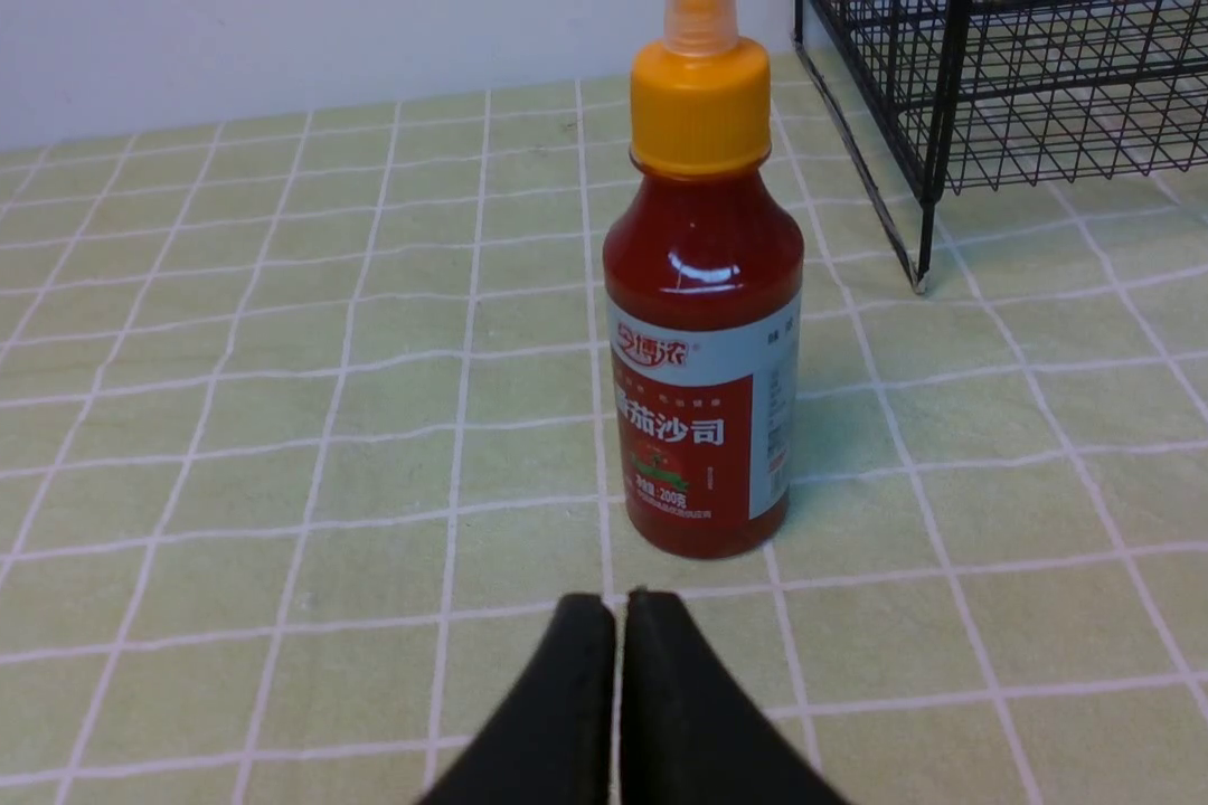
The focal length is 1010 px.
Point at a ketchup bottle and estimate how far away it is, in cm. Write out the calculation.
Position in the image: (704, 253)
Endpoints: (605, 279), (800, 279)
Span in the image = 800 - 605 = 195 px
True span ~ 4.7 cm
Depth = focal length * true span / span in the image = 1010 * 4.7 / 195 = 24.3 cm
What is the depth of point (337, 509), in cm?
32.5
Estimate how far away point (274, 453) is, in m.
0.348
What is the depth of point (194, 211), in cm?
48.2
